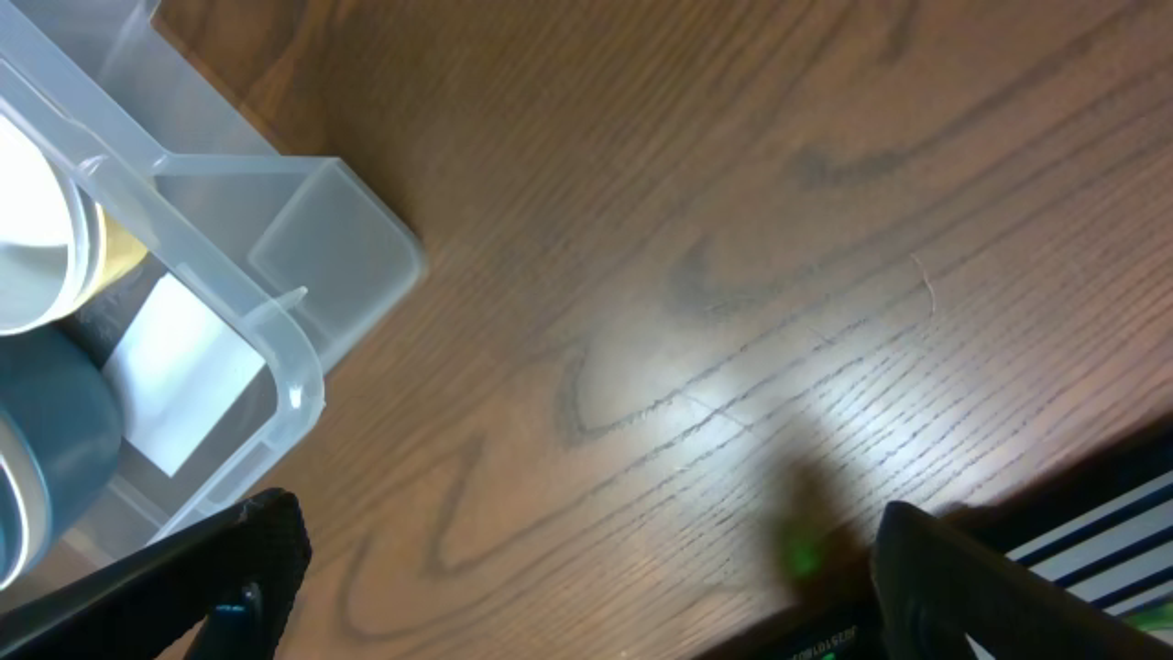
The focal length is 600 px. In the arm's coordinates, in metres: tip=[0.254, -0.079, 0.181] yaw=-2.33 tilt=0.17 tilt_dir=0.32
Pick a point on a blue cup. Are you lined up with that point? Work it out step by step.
Blue cup: pixel (59, 406)
Where the gripper would land: (645, 260)
Error right in the picture ≈ -0.288 m
Error up in the picture ≈ -0.075 m
Picture right, in the arm's axes = (cos(yaw), sin(yaw)) = (cos(-2.33), sin(-2.33)) = (-0.688, -0.725)
Picture up, in the arm's axes = (-sin(yaw), cos(yaw)) = (0.725, -0.688)
Move = error right × picture right + error up × picture up = -0.288 × (-0.688, -0.725) + (-0.075) × (0.725, -0.688) = (0.144, 0.260) m
New position = tip + move = (0.254, -0.079) + (0.144, 0.260) = (0.398, 0.181) m
Distance to move = √(0.144² + 0.260²) = 0.297 m
Lined up (within 0.02 m)? 0.297 ≥ 0.02, so no
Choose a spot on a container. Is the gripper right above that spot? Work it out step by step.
Container: pixel (263, 222)
Where the gripper would land: (645, 260)
Error right in the picture ≈ -0.190 m
Error up in the picture ≈ 0.013 m
Picture right, in the arm's axes = (cos(yaw), sin(yaw)) = (cos(-2.33), sin(-2.33)) = (-0.688, -0.725)
Picture up, in the arm's axes = (-sin(yaw), cos(yaw)) = (0.725, -0.688)
Move = error right × picture right + error up × picture up = -0.190 × (-0.688, -0.725) + 0.013 × (0.725, -0.688) = (0.140, 0.129) m
New position = tip + move = (0.254, -0.079) + (0.140, 0.129) = (0.394, 0.050) m
Distance to move = √(0.140² + 0.129²) = 0.190 m
Lined up (within 0.02 m)? 0.190 ≥ 0.02, so no
